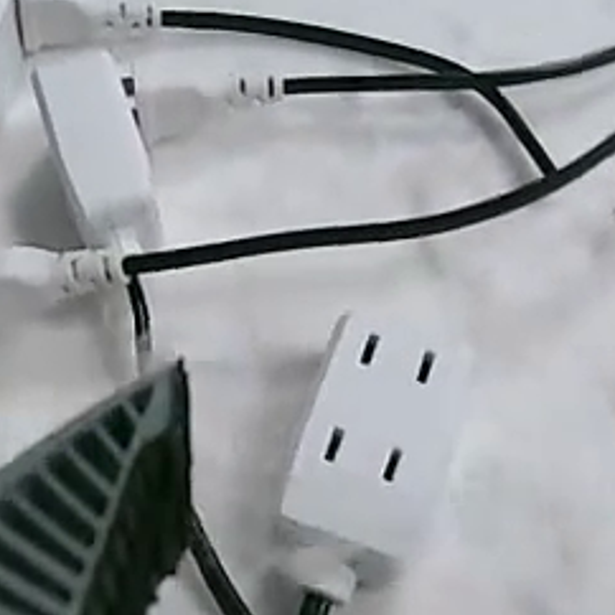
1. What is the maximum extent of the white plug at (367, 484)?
0.053 meters
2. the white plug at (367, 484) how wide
0.028 meters
